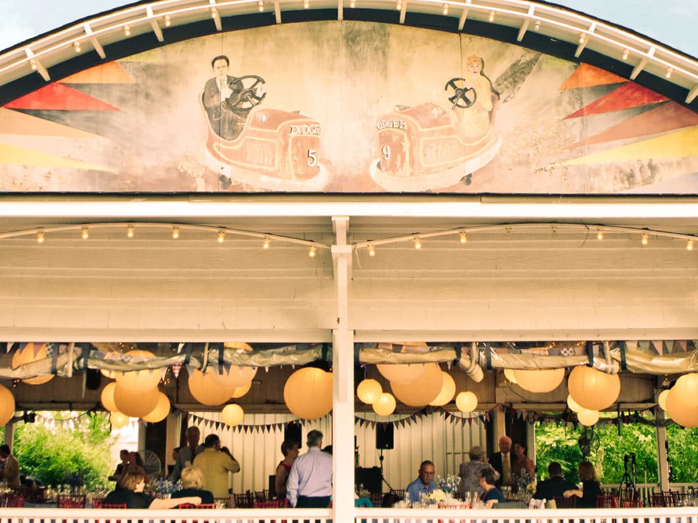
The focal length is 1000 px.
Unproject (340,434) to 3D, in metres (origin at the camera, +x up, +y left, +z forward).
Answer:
(-1.70, 0.08, 10.18)

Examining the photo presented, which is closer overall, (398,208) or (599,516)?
(398,208)

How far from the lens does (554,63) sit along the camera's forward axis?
10598 mm

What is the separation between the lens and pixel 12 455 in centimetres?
1633

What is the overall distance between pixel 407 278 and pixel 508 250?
43.3 inches

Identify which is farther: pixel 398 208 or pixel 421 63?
pixel 421 63

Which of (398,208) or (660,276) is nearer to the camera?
(398,208)

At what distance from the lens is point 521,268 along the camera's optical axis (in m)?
10.6

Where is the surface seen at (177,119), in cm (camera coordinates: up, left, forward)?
(150, 180, 1037)

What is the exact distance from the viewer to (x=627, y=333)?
10651 mm

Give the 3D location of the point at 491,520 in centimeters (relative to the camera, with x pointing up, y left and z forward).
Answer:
(-255, -141, 1025)

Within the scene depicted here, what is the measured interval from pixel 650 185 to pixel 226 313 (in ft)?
15.0

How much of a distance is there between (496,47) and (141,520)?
611 centimetres

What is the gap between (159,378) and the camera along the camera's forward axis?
35.0 feet

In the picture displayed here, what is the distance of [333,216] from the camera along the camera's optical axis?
8.69 m

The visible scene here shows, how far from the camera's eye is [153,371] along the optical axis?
34.8ft

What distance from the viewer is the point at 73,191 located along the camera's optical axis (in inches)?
369

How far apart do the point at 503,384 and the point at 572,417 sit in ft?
5.80

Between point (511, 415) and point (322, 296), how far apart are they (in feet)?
28.4

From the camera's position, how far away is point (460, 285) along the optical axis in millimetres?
10609

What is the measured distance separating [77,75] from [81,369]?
10.3 ft
